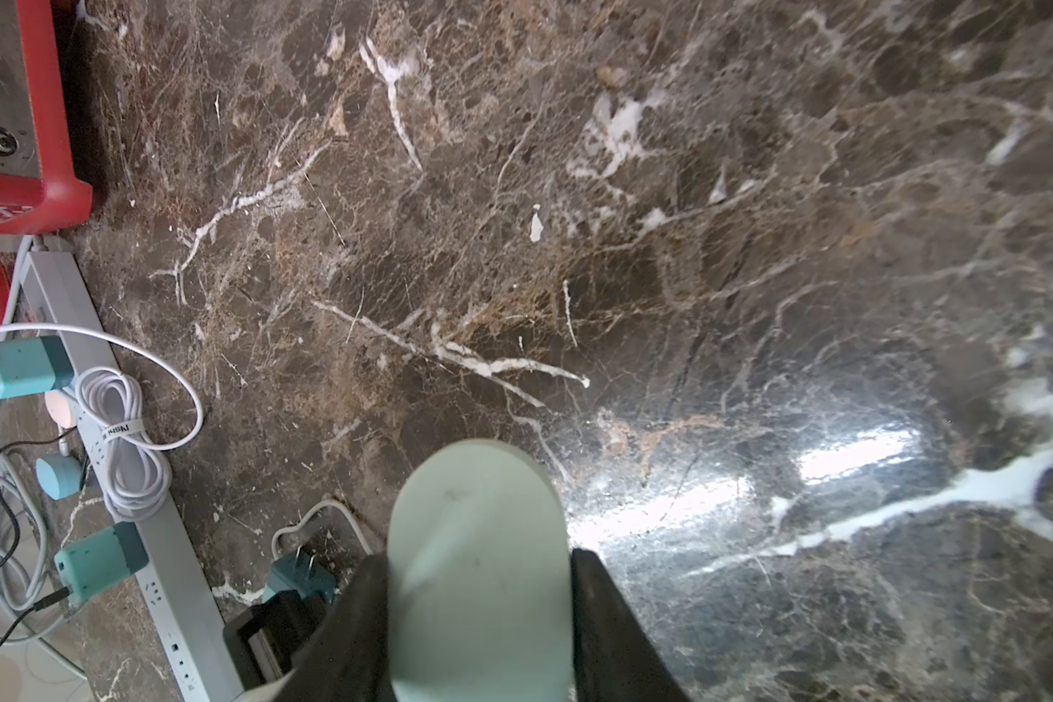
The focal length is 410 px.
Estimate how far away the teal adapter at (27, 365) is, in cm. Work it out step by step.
Real size ≈ 4.5 cm
Edge pixels: (23, 338), (32, 394)
Apparent size = sqrt((32 - 23)^2 + (394 - 338)^2) = 57 px
Depth = focal length * real size / apparent size = 410 * 4.5 / 57 = 32.4 cm
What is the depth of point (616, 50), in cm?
15.9
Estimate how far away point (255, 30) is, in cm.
24.7
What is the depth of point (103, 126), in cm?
34.4
